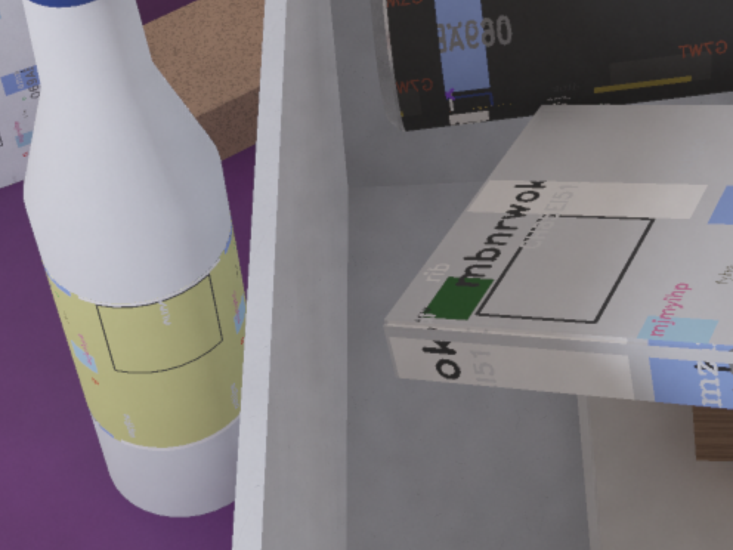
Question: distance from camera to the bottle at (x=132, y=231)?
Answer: Approx. 17.7 inches.

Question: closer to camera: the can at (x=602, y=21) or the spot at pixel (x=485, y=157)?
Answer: The can at (x=602, y=21).

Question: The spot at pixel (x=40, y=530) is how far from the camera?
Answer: Approx. 21.8 inches.

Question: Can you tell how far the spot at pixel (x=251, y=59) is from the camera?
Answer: Approx. 26.4 inches.

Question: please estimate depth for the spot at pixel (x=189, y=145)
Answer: Approx. 17.9 inches.

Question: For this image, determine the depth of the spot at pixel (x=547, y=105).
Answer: Approx. 18.8 inches.

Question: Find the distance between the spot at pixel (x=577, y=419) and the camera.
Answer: Approx. 22.4 inches.

